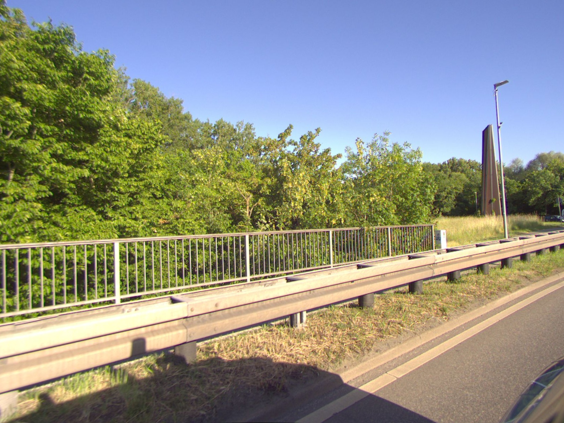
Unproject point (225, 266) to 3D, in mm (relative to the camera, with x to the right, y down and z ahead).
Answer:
(-2302, 2150, 14093)

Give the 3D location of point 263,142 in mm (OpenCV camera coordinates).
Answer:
(-784, -2762, 14525)

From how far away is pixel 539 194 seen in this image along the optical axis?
256 feet

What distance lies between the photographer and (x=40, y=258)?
5.82m

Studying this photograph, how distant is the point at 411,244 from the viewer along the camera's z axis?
36.1 ft

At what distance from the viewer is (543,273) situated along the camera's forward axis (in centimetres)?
767

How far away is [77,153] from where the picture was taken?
8073 mm

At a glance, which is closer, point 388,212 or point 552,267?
point 552,267

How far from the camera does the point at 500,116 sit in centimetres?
1989

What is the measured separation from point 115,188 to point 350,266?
6.96m

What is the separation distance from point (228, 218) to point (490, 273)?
9132 millimetres

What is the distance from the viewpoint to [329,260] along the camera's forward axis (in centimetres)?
994

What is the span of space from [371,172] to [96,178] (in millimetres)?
8564

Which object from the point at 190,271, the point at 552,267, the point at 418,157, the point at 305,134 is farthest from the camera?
the point at 305,134

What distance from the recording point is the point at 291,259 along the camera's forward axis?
859cm

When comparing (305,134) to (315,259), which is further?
(305,134)

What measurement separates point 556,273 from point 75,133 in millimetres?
11114

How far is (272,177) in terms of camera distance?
15231mm

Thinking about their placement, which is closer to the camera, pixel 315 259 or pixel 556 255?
pixel 315 259

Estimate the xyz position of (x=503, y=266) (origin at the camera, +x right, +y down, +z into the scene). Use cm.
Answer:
(507, 121, 837)

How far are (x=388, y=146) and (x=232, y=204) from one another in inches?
290

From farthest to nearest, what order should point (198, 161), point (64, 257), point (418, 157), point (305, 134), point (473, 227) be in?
point (473, 227), point (305, 134), point (198, 161), point (418, 157), point (64, 257)

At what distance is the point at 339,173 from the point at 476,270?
8.05 m
